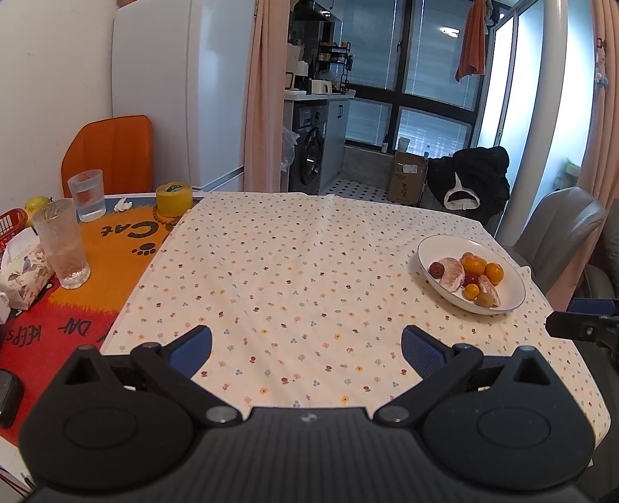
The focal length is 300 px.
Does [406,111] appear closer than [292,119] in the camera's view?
No

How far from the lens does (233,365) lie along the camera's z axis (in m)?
0.29

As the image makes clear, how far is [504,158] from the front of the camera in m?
1.20

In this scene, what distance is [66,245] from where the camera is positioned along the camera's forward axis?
1.060 feet

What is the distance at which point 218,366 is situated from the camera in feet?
0.95

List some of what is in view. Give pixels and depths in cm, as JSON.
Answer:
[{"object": "cream cloth", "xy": [295, 263], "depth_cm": 46.2}, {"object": "orange cat-print mat", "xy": [113, 247], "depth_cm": 45.1}, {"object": "yellow tape roll", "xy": [173, 198], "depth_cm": 54.4}]

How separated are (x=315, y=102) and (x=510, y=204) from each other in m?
1.40

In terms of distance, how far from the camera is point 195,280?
39.8 cm

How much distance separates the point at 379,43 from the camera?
233.4 centimetres

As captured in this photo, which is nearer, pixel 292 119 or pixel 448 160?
pixel 448 160

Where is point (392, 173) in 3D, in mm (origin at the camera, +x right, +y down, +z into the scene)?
(761, -721, 2566)

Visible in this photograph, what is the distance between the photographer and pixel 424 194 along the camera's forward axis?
1.41m

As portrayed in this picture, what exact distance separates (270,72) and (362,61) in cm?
185.9

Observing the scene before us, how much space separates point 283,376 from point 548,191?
1533 millimetres

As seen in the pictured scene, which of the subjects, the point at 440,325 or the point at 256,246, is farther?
the point at 256,246

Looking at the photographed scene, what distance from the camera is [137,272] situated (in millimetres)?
404

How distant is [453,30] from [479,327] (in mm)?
2953

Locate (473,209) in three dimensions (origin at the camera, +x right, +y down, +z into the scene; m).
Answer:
(0.777, -0.203, 1.235)
